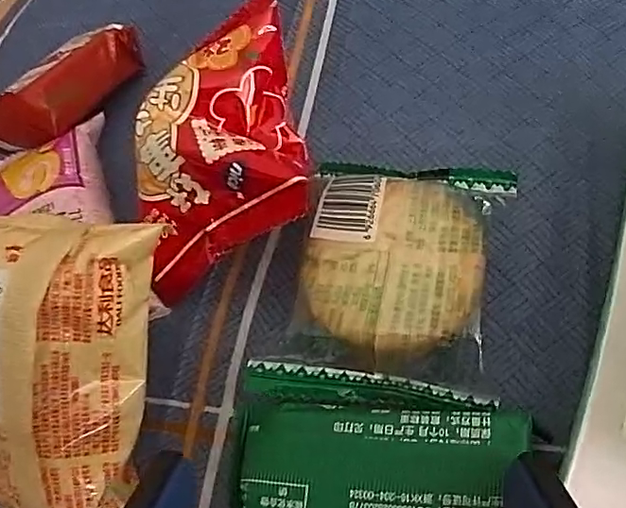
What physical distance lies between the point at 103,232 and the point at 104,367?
33 mm

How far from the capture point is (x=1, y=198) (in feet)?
0.598

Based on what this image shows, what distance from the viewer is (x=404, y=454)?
0.400 ft

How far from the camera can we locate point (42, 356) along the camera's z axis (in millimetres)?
128

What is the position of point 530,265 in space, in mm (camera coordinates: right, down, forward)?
(62, 3, 159)

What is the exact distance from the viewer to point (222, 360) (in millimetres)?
170

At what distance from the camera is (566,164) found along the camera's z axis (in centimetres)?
17.0

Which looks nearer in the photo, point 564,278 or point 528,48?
point 564,278

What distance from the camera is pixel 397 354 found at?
141mm

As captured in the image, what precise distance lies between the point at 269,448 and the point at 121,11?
0.754 feet

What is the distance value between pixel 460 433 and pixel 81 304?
0.091m

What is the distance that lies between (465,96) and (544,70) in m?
0.031

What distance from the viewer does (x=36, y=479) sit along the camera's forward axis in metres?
0.124

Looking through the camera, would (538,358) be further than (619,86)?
No

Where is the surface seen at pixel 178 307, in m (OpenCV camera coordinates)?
(-0.043, 0.017, 0.181)

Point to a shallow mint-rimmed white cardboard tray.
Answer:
(608, 340)

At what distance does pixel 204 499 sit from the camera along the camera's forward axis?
0.498ft

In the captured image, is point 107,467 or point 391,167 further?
point 391,167
